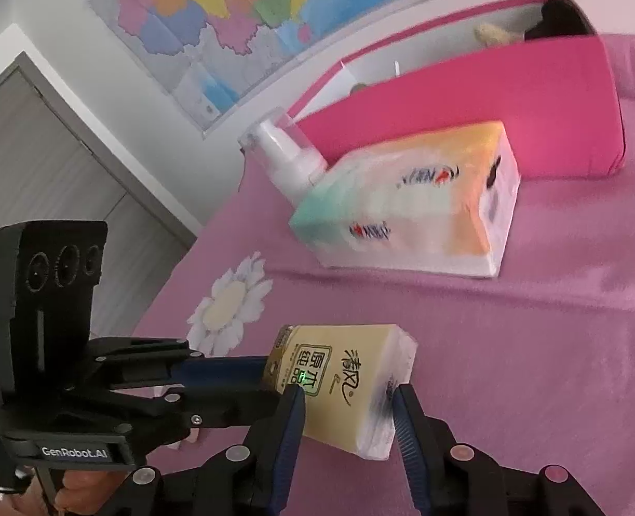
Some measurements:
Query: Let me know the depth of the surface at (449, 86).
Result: Around 6.2 in
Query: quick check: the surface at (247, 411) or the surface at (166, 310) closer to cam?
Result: The surface at (247, 411)
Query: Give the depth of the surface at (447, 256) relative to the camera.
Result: Around 5.8 in
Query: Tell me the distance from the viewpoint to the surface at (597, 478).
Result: Around 2.2 in
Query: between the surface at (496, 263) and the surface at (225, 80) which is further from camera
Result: The surface at (225, 80)
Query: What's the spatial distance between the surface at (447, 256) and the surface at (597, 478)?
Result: Around 4.7 in
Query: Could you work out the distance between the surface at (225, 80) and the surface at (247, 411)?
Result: Around 25.5 in
